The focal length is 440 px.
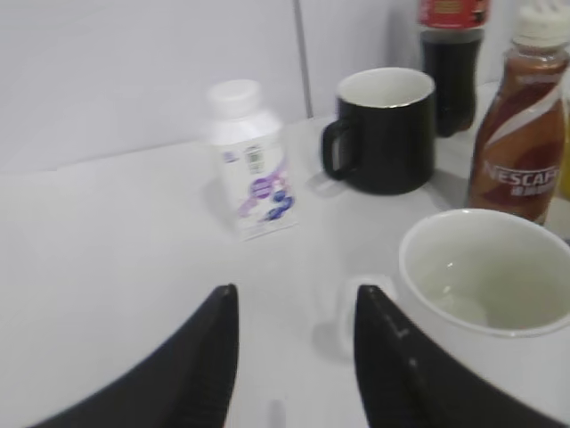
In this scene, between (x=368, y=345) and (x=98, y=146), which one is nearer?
(x=368, y=345)

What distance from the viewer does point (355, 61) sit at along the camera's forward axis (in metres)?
0.51

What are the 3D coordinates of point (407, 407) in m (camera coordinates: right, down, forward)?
(0.020, 0.034, 0.072)

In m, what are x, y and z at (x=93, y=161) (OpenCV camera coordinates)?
(-0.221, -0.043, 0.507)

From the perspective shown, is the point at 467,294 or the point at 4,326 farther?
the point at 4,326

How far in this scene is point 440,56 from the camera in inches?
16.12

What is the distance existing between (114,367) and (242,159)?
0.536ft

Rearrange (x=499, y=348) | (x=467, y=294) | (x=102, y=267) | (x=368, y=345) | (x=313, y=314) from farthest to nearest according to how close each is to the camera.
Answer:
(x=102, y=267), (x=313, y=314), (x=467, y=294), (x=499, y=348), (x=368, y=345)

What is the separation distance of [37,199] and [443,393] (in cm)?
47.9

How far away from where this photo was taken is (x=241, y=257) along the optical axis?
0.35 m

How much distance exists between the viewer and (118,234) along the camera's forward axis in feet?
1.29

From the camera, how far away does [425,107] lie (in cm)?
35.4

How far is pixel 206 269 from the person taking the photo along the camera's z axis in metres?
0.34

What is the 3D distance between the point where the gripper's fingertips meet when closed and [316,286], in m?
0.20

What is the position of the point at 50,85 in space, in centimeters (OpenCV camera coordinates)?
(-24.2, -11.7, 45.6)

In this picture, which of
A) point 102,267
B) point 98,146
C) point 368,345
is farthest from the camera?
point 98,146

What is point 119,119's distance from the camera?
0.49 m

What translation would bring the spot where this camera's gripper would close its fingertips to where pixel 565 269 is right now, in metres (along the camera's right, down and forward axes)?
(0.125, -0.003, 0.082)

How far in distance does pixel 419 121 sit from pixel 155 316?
253 mm

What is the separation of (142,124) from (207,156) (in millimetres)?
86

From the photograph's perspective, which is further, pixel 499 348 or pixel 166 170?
pixel 166 170

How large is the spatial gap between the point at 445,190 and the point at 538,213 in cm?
8.4

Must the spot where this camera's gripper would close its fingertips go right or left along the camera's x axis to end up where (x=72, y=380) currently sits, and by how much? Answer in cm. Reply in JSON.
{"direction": "left", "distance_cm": 13.8}

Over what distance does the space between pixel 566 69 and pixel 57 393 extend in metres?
0.37

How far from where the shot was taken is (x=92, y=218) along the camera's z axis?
0.42 meters

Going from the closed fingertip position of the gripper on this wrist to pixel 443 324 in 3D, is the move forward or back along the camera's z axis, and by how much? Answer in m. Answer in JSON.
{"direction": "forward", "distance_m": 0.068}

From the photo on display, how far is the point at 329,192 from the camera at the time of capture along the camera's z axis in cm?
40.5
